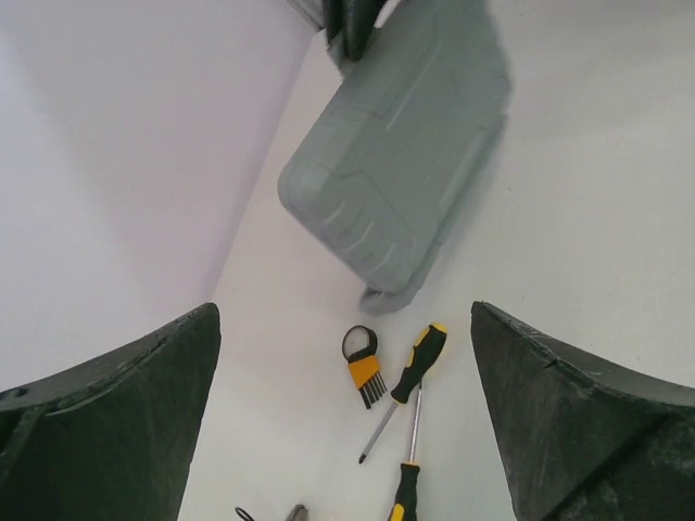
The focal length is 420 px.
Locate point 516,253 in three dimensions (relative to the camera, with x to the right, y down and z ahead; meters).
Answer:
(0.153, -0.007, 0.390)

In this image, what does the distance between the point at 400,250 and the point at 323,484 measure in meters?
0.289

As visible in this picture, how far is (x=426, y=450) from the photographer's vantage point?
376mm

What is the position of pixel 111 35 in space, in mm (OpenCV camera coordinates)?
(-369, -348, 643)

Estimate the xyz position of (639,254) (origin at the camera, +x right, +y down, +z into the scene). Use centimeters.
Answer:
(22.1, -0.5, 32.1)

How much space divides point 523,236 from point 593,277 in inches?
2.91

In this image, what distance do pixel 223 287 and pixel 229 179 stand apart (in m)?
0.203

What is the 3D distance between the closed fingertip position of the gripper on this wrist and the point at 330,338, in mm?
369

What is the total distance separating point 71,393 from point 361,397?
1.297 ft

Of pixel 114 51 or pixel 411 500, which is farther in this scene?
pixel 114 51

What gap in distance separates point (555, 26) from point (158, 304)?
0.682 m

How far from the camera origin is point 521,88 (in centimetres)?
45.9

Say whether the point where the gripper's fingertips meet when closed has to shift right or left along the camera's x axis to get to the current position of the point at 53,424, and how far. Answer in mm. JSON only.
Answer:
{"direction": "left", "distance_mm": 44}

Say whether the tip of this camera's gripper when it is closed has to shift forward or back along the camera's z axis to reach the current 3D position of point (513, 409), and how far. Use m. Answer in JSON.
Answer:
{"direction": "back", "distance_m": 0.038}

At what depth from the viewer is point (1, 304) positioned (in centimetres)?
55.9

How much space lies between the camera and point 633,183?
1.125 ft

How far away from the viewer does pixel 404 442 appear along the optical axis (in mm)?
393

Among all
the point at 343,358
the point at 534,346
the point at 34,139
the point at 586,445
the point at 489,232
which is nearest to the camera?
the point at 586,445

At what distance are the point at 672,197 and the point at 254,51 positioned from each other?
2.465 ft

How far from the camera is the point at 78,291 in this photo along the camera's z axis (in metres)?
0.621

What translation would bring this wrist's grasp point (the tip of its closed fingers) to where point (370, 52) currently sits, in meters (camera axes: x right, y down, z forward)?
(0.014, -0.137, 0.089)

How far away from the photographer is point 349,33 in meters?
0.217

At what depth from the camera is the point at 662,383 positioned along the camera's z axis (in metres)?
0.079

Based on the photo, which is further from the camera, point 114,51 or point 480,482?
point 114,51

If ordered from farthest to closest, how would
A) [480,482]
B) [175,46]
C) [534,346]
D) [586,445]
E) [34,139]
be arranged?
[175,46]
[34,139]
[480,482]
[534,346]
[586,445]

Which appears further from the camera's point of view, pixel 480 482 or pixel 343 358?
pixel 343 358

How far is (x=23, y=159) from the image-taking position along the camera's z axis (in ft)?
1.877
